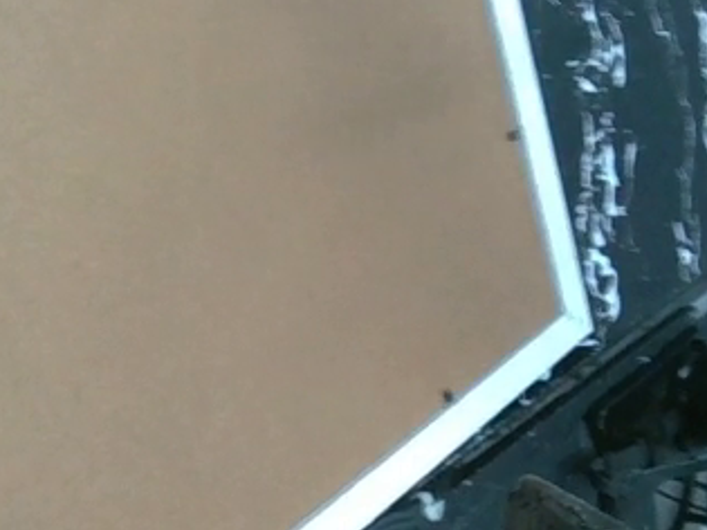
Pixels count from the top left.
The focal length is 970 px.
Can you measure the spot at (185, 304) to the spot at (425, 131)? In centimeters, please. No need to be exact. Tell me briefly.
The real-world distance between the spot at (185, 304) and the spot at (425, 131) is approximately 14 cm.
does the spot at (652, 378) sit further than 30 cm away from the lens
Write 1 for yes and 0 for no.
1
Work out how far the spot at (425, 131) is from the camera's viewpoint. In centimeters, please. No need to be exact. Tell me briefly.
The spot at (425, 131) is at a depth of 41 cm.
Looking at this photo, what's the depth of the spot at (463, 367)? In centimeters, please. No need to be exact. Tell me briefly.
The distance between the lens and the spot at (463, 367) is 42 cm.
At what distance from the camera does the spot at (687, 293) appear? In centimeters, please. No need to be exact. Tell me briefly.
The spot at (687, 293) sits 61 cm from the camera.
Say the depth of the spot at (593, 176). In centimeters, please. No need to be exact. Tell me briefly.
The z-distance from the camera to the spot at (593, 176) is 54 cm.
